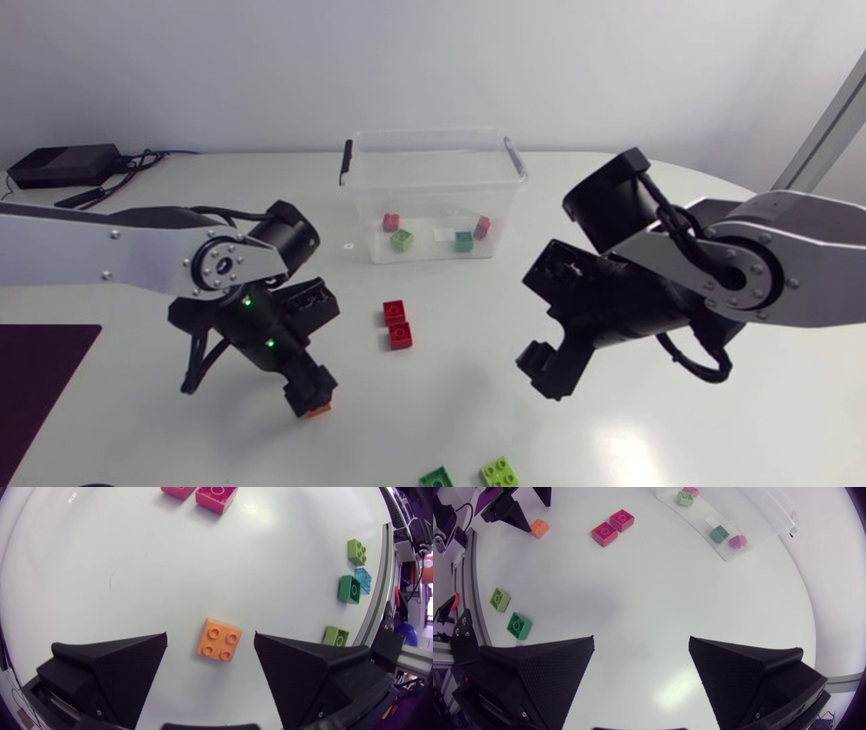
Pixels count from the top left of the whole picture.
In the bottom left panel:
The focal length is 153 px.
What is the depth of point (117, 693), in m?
0.047
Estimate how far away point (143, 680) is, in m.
0.070
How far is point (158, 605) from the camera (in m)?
0.142
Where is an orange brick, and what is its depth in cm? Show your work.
Position in the image: (220, 640)
Endpoints: (200, 635), (236, 646)
Span in the image = √((236 - 200)² + (646 - 635)²) = 38 px
True span ≈ 3.2 cm
Distance = focal length · true span / span in the image = 153 · 3.2 / 38 = 12.9 cm
